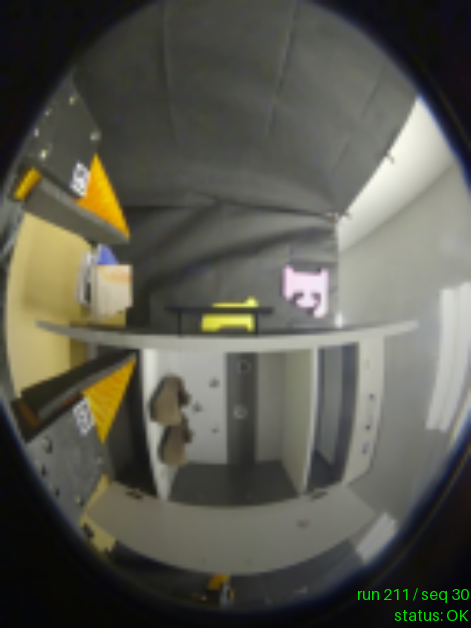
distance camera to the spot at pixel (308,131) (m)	0.56
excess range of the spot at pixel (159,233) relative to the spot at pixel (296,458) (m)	0.57
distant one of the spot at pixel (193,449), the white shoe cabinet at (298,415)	spot at pixel (193,449)
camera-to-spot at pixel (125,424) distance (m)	0.58
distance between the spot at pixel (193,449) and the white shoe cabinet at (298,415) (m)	0.50
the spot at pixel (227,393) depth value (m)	0.77
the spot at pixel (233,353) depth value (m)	0.79
